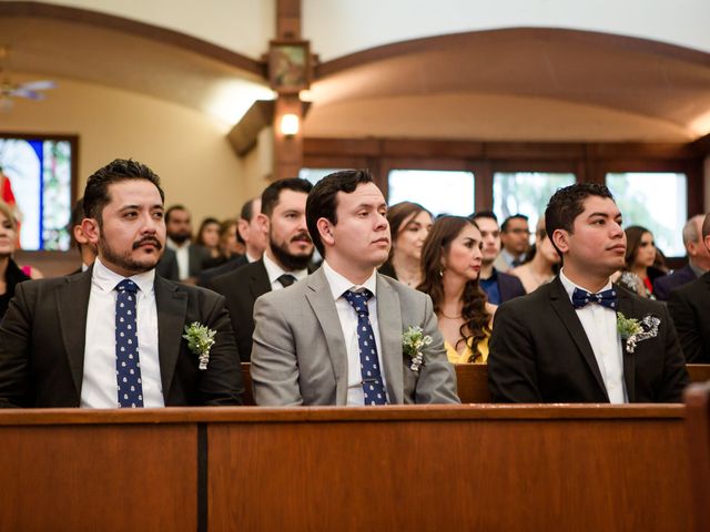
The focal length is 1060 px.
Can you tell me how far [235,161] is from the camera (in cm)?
1341

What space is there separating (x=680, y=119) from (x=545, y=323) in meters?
9.83

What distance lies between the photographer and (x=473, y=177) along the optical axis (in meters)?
13.0

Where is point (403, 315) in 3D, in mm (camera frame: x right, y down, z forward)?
(170, 174, 3732)

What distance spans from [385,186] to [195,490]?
10411 mm

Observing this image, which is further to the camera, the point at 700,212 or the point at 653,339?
the point at 700,212

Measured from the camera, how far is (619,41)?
10469mm

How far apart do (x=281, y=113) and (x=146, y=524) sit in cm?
815

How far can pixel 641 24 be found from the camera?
10594mm

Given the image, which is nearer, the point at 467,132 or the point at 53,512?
the point at 53,512

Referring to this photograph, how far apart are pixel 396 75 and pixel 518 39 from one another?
1584mm

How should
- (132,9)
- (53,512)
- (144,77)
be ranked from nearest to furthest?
(53,512), (132,9), (144,77)

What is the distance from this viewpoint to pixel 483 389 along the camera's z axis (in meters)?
4.12

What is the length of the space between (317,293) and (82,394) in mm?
858

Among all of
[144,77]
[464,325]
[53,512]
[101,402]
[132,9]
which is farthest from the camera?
[144,77]

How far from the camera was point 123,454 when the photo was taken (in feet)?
8.49

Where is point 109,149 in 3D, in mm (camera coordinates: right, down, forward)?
(-3025, -1441, 13008)

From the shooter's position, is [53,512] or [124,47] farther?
[124,47]

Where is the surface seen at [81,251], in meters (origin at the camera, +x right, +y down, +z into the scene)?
(-1.34, -0.07, 5.19)

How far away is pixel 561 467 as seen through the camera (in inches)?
104

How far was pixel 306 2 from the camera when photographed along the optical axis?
33.9 ft

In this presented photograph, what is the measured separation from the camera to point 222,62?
10.3 meters

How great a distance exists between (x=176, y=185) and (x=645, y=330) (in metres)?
9.97
